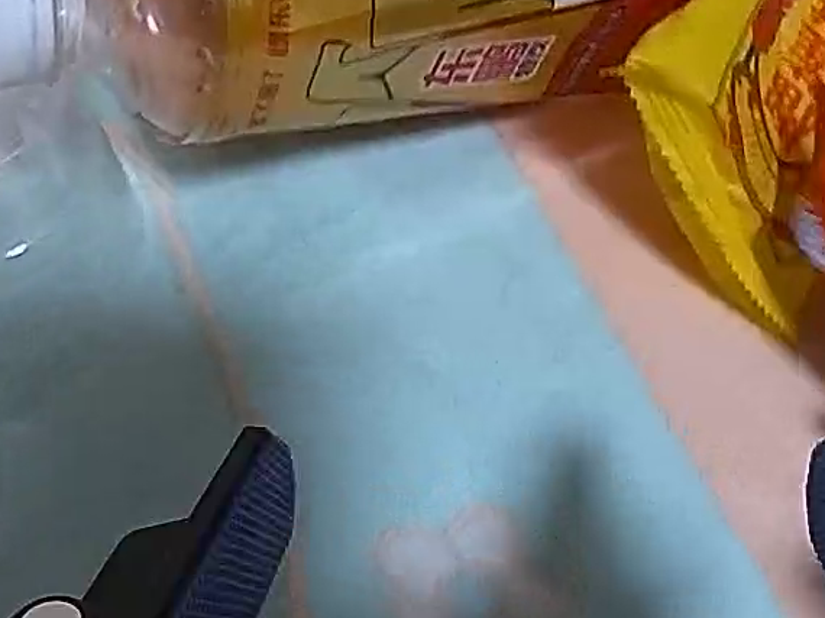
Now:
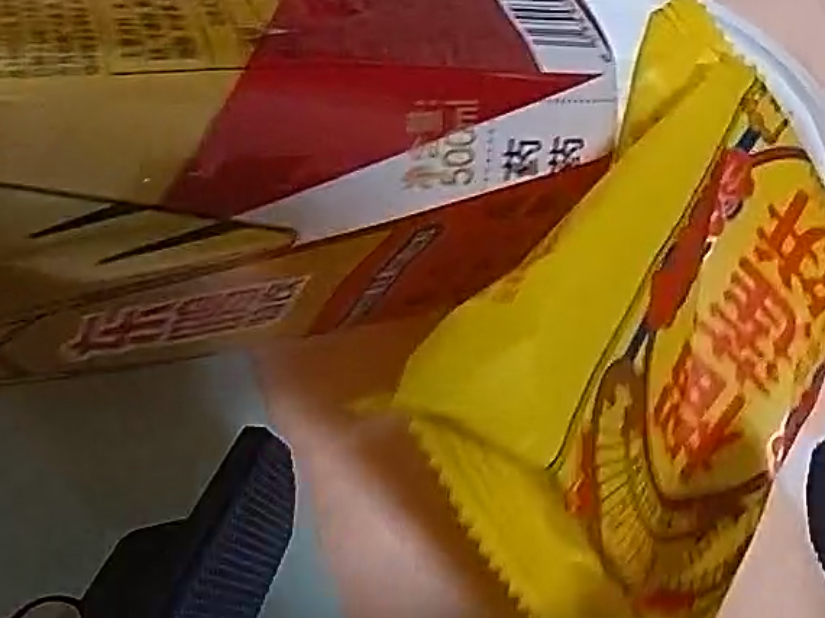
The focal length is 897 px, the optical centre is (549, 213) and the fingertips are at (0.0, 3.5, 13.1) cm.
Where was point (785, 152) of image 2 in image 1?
out of view
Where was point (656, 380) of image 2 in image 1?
[763, 81]
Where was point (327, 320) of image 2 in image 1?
[557, 81]
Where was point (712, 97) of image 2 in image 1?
out of view
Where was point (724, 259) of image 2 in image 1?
[793, 22]
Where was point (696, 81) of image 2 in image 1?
out of view
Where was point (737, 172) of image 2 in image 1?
out of view
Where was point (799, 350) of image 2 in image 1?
out of view
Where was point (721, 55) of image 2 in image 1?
out of view
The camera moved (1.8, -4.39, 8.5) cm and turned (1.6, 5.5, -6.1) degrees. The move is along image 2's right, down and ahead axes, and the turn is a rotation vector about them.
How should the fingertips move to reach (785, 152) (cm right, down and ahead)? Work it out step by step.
In image 1: out of view, so can't triangulate
Estimated depth ≈ 14.8 cm
Right of the camera = (x - centre x) · depth / focal length = (785 - 549) · 14.8 / 897 = 3.9 cm
Down from the camera = (y - centre y) · depth / focal length = (152 - 213) · 14.8 / 897 = -1.0 cm
Offset = (right, down, depth) - fingertips = (3.9, -1.0, 14.8) - (0.0, 3.5, 13.1) = (3.9, -4.5, 1.7) cm
Is that point where the fingertips would close? no
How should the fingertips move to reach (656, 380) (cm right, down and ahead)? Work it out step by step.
In image 1: (763, 81)
Lens distortion: small
Without the rotation = (763, 81) rotated by (-1.6, -5.5, 6.1) degrees = (684, 127)
Disparity in y = 127 - 380 = -253 px
Pixels from centre = 127 - 213 = -86 px
Depth = (focal length · move down - pixels from centre · move ahead) / disparity = (897 · (-4.39) - (-86) · 8.5) / (-253) = (-3937.83 - (-731)) / (-253) = -3206.83 / (-253) = 12.7 cm
Right of the camera = (x - centre x) · depth / focal length = (656 - 549) · 12.7 / 897 = 1.5 cm
Down from the camera = (y - centre y) · depth / focal length = (380 - 213) · 12.7 / 897 = 2.4 cm
Offset = (right, down, depth) - fingertips = (1.5, 2.4, 12.7) - (0.0, 3.5, 13.1) = (1.5, -1.1, -0.4) cm
Is that point where the fingertips would close? maybe
